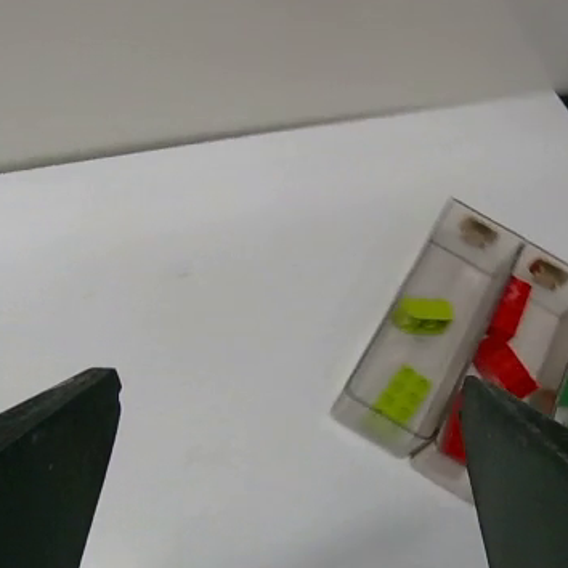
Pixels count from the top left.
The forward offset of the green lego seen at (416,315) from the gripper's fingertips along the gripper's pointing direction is 28 centimeters.
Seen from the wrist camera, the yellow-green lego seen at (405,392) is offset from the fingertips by 8 centimeters right.
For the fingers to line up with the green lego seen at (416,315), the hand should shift 10 centimeters right.
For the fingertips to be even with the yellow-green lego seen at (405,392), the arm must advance 21 centimeters.
